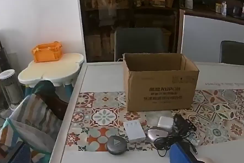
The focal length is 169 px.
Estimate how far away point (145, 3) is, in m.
1.273
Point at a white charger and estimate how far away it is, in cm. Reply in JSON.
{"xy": [165, 121], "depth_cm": 45.9}
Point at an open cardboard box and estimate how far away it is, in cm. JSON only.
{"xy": [159, 84], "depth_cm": 48.1}
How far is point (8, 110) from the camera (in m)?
1.795
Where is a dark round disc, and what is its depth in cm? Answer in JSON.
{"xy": [116, 144], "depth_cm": 41.5}
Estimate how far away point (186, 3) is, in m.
1.234
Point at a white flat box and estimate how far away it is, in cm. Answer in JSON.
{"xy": [134, 131], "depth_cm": 46.2}
